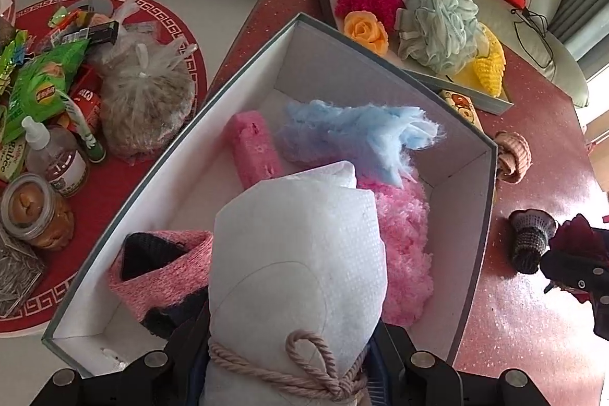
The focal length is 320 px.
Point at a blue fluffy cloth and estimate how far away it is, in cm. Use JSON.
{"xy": [372, 137], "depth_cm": 18.5}
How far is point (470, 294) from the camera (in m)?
0.18
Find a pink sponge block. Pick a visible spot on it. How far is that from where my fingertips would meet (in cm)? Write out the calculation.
Where the fingertips would meet: pixel (289, 298), depth ≈ 13.1 cm
Pink sponge block: pixel (256, 161), depth ≈ 23.1 cm
Ahead = object depth − fingertip depth = 23.1 − 13.1 = 10.0 cm
Right of the fingertips ≈ -2.4 cm
Down from the fingertips ≈ -7.4 cm
Straight-line distance = √(ahead² + right² + down²) = √(10.0² + (-2.4)² + (-7.4)²) = 12.7 cm
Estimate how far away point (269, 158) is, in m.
0.23
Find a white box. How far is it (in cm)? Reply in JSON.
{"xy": [308, 62], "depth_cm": 26.7}
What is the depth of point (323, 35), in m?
0.23
